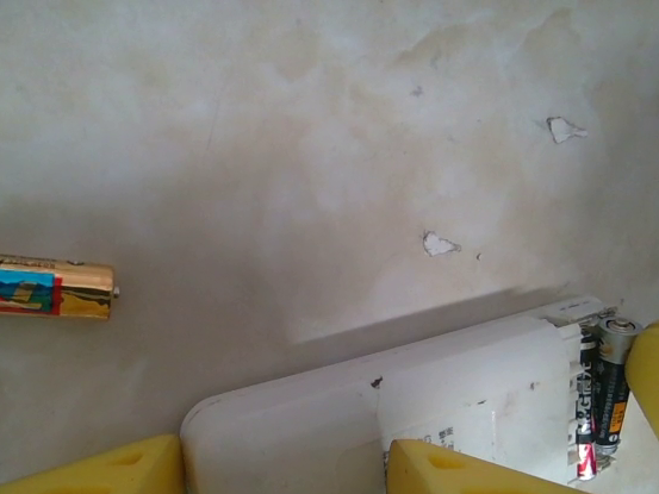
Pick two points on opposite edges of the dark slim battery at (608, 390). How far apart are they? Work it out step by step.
True size ≈ 3.6 cm
Endpoints: (599, 450), (619, 317)
Size in pixels = √((619 − 599)² + (450 − 317)²) = 134 px
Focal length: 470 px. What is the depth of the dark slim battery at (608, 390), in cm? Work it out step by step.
Distance from the camera = focal length × true size ÷ size in pixels = 470 × 3.6 ÷ 134 = 12.6 cm
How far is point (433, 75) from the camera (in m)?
0.109
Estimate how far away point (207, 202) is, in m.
0.093
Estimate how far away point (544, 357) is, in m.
0.113
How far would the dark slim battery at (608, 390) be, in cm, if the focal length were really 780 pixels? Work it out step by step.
Distance from the camera = focal length × true size ÷ size in pixels = 780 × 3.6 ÷ 134 = 21.0 cm
